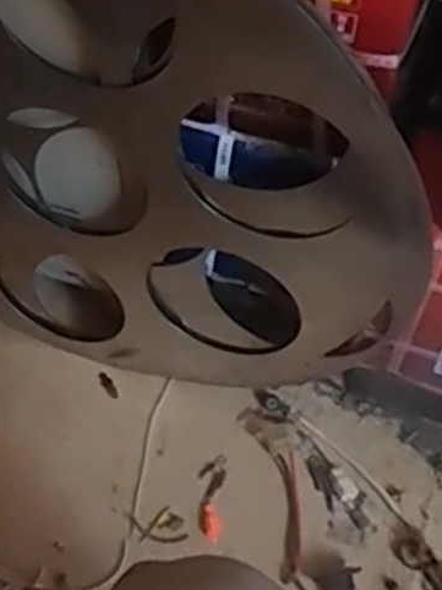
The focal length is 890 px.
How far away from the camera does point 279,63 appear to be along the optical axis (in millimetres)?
631

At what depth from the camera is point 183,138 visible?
75.6 cm

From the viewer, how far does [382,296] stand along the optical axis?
786mm

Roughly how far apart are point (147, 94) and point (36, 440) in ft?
1.458

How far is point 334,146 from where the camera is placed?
0.705 m

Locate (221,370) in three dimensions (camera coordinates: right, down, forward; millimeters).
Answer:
(-1, 80, 980)

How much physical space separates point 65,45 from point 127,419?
444 mm

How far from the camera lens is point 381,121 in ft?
2.139

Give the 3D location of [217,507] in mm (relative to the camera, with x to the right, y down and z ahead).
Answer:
(-5, 215, 936)

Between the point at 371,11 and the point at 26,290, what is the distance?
0.519 meters

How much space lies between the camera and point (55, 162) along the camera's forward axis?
0.799 meters

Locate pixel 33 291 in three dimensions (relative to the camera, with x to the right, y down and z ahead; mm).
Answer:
(-209, -4, 982)

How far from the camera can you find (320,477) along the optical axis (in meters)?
0.950

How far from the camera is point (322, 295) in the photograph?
0.818m

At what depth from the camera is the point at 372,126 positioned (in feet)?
2.147
